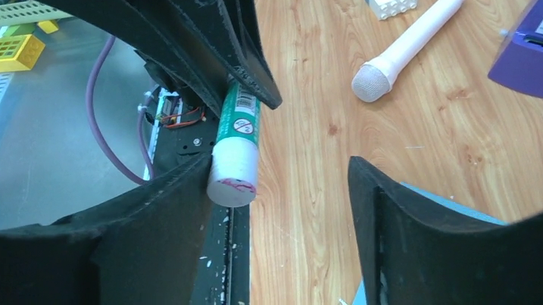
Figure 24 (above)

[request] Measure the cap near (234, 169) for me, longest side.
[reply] 29 millimetres
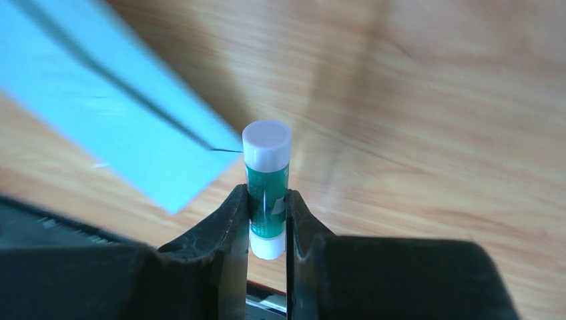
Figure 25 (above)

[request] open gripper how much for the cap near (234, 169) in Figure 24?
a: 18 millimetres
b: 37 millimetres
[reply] a
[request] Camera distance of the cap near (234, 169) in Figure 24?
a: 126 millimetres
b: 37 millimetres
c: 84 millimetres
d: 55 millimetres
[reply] a
